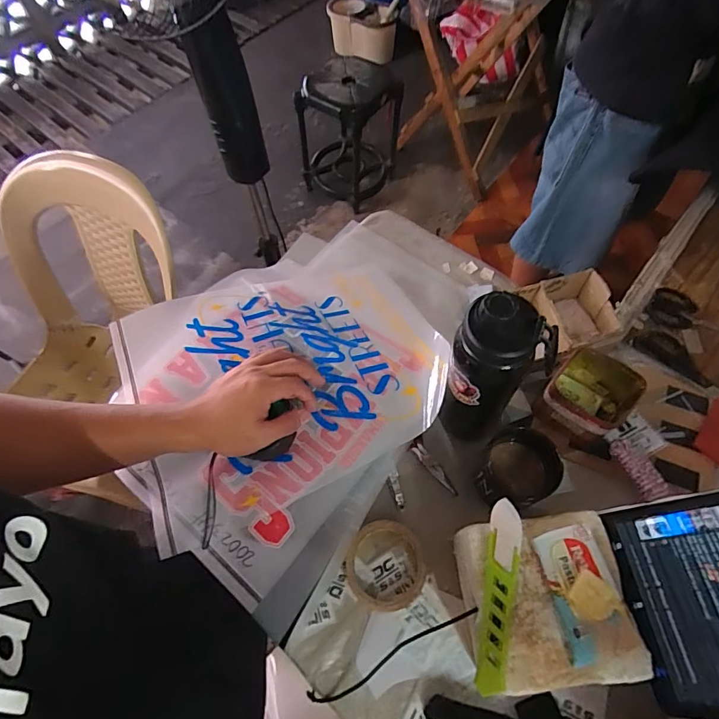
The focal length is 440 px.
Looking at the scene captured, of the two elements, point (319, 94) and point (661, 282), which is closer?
point (661, 282)

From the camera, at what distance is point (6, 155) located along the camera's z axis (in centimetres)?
211.9

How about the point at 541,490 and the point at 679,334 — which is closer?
the point at 541,490

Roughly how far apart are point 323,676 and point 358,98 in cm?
163.8

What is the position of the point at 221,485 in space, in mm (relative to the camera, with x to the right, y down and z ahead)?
(-149, 135, 474)

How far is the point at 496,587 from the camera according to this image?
41.3cm

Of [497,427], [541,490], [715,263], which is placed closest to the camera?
[541,490]

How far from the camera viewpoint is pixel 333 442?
1.618 ft

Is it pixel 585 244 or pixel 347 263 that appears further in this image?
pixel 585 244

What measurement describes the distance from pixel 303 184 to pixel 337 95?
0.42 meters

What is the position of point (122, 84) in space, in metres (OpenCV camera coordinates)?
(-1.269, -1.469, 2.280)

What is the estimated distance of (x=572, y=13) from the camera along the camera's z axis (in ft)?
6.72

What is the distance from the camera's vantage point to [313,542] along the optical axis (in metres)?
0.48

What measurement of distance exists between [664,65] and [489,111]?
1.18m

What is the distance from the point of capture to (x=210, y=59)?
71.9 cm

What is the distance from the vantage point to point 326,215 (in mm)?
1765

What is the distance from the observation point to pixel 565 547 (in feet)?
1.40

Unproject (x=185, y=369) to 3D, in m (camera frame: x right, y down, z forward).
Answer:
(-0.211, 0.011, 0.530)

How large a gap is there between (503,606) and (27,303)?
74.94 inches

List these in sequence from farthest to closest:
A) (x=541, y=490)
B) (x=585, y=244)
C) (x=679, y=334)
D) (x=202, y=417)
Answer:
(x=585, y=244) → (x=679, y=334) → (x=541, y=490) → (x=202, y=417)

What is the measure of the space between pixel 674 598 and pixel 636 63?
808 mm

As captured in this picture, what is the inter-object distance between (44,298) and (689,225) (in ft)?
4.48

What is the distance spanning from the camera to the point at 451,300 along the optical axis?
67.0cm
